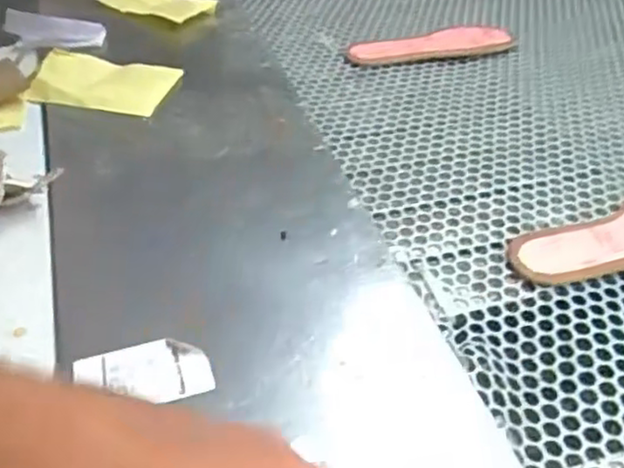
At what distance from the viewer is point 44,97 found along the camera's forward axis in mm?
680

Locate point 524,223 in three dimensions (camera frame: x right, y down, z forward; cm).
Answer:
(19.2, -0.9, 59.2)

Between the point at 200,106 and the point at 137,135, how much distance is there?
8.9cm

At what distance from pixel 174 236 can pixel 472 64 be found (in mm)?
469

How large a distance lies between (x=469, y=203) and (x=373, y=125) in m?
0.17

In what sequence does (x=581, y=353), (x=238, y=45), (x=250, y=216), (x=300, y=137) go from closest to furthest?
(x=581, y=353), (x=250, y=216), (x=300, y=137), (x=238, y=45)

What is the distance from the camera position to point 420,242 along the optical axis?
0.57 m

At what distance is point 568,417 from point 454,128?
367mm

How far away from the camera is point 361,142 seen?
70.1 cm

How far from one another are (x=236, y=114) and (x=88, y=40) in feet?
0.72

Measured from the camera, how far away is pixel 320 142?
65.0cm

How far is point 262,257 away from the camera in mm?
527

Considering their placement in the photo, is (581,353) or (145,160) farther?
(145,160)

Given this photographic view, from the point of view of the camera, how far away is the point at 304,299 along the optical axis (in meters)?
0.48

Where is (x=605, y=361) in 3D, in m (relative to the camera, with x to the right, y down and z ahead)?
(0.213, 0.093, 0.471)

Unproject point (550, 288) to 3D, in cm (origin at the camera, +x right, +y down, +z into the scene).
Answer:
(19.2, 4.4, 52.7)

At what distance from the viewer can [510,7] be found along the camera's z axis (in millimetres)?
1092

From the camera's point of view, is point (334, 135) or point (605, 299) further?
point (334, 135)

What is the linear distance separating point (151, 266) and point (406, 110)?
36.1 centimetres

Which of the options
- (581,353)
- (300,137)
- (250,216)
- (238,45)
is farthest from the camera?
(238,45)

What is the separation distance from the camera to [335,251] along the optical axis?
0.52 metres

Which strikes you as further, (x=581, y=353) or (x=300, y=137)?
(x=300, y=137)

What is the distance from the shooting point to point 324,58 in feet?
2.83
